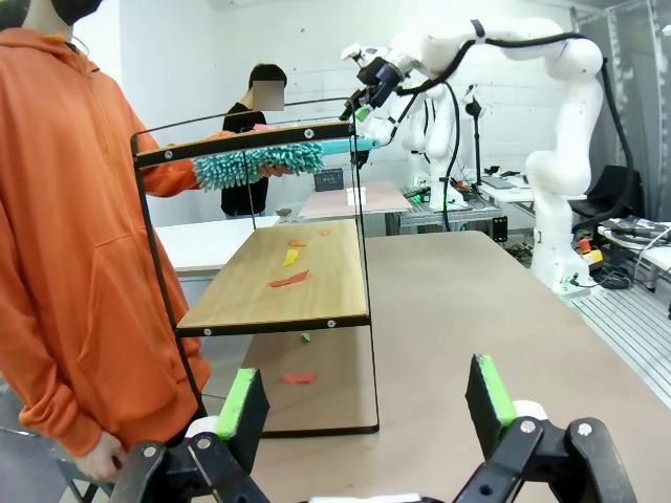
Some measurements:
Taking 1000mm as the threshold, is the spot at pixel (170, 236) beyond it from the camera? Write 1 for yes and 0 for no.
1
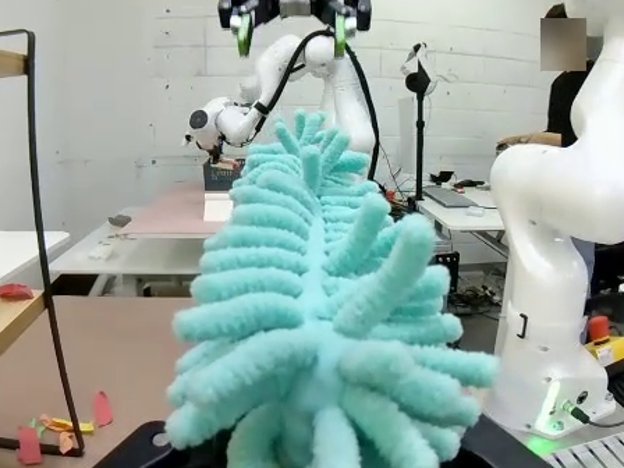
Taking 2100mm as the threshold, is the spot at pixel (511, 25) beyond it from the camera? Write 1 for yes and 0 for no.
1
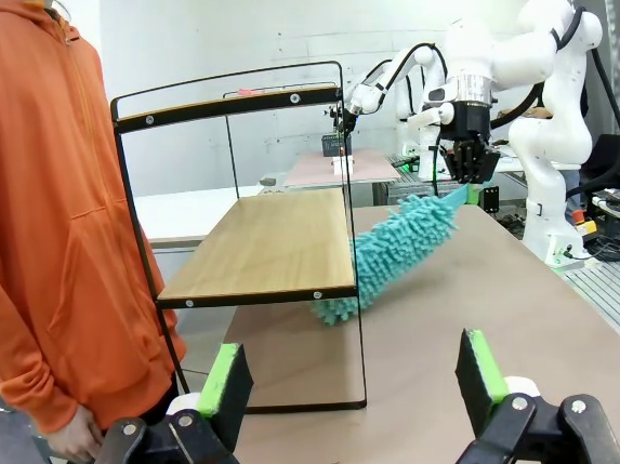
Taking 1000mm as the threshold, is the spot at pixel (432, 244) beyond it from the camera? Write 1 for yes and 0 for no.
0
